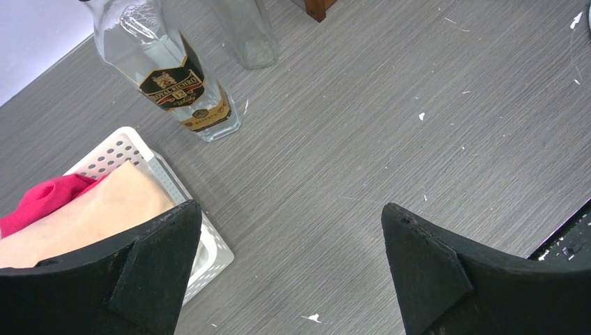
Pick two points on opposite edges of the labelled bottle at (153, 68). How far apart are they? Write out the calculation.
Physical size ≈ 6.5 cm
Edge pixels: (133, 84), (188, 43)
Size in pixels = √((188 - 133)² + (84 - 43)²) = 69 px
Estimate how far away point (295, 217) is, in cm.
38.0
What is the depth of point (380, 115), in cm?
39.7
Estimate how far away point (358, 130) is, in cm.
39.7
